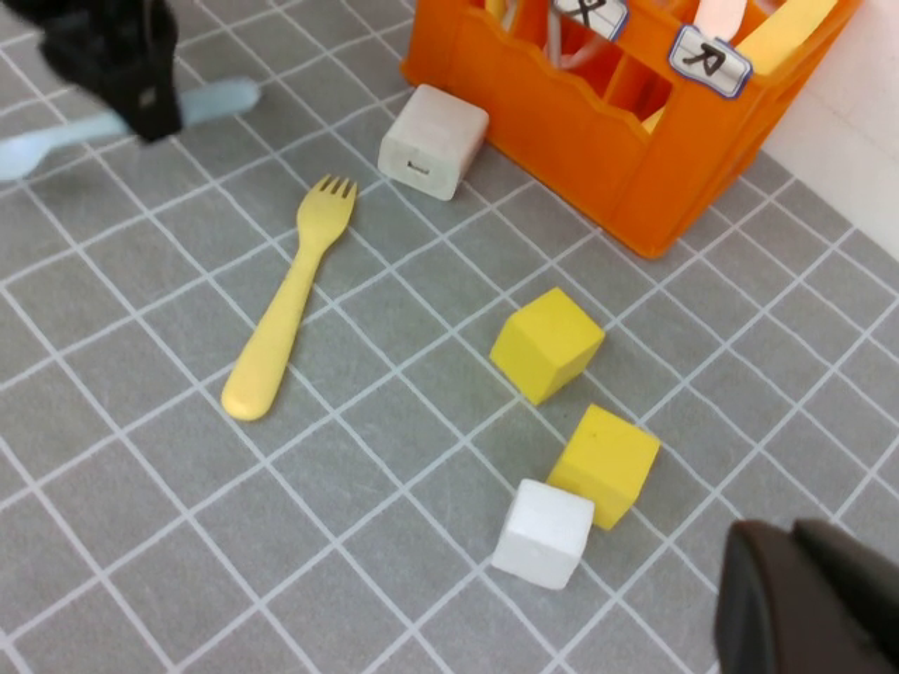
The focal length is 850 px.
### Set the gripper width for the yellow cube located at (548, 340): how wide is it? Round it.
Side to side, the width of the yellow cube located at (548, 340) is about 5 centimetres.

### What gripper opening do I need for the yellow handle located at (254, 382)? Round it.
For the yellow handle located at (254, 382), the width is 2 centimetres.

### Which is more close to camera, the yellow handle located at (254, 382) or the fork located at (326, 209)?
Depth-wise, of the yellow handle located at (254, 382) and the fork located at (326, 209), the nearer is the yellow handle.

### What's the straight distance from the yellow handle located at (254, 382) over to the yellow cube located at (548, 340)? Round it.
The 3D distance between the yellow handle located at (254, 382) and the yellow cube located at (548, 340) comes to 14 centimetres.

